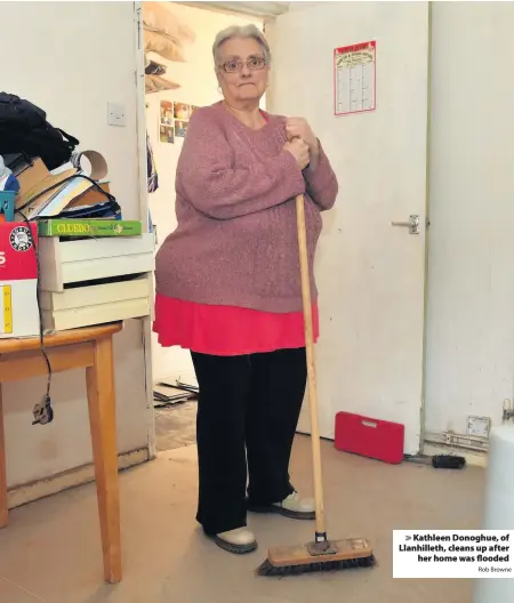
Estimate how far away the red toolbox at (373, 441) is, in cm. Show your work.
Endpoints: (334, 430), (404, 445)
Real span: about 28.3 cm
Span in the image = sqrt((404 - 334)^2 + (445 - 430)^2) = 72 px
Focal length: about 650 px
Distance = focal length * real span / span in the image = 650 * 28.3 / 72 = 255.5 cm
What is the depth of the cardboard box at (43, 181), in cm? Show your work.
Endpoints: (71, 167), (26, 216)
Real span: about 15.5 cm
Span in the image = sqrt((71 - 26)^2 + (216 - 167)^2) = 67 px
Distance = focal length * real span / span in the image = 650 * 15.5 / 67 = 150.4 cm
